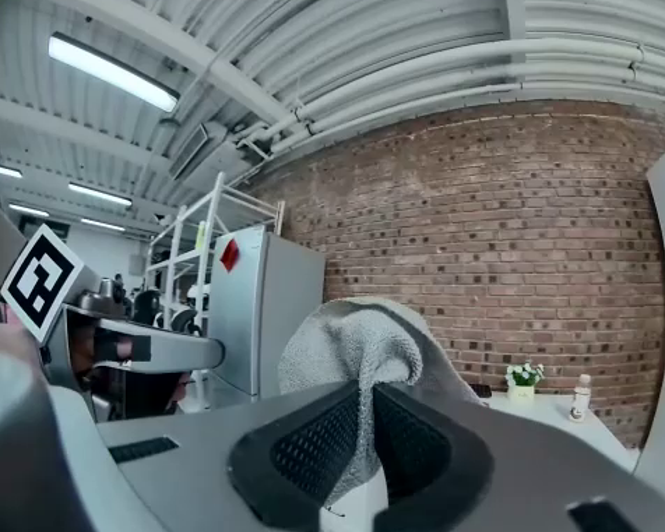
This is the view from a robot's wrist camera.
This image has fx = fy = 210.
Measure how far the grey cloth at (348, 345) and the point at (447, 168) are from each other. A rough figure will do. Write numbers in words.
one hundred thirty-nine centimetres

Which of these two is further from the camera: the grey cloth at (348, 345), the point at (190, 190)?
the point at (190, 190)

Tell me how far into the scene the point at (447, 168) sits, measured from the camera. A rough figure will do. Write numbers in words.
one hundred twelve centimetres

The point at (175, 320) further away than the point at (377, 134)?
no

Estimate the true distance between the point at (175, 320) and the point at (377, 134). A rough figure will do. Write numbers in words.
one hundred seventy-five centimetres

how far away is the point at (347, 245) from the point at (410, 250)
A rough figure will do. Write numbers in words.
forty-five centimetres

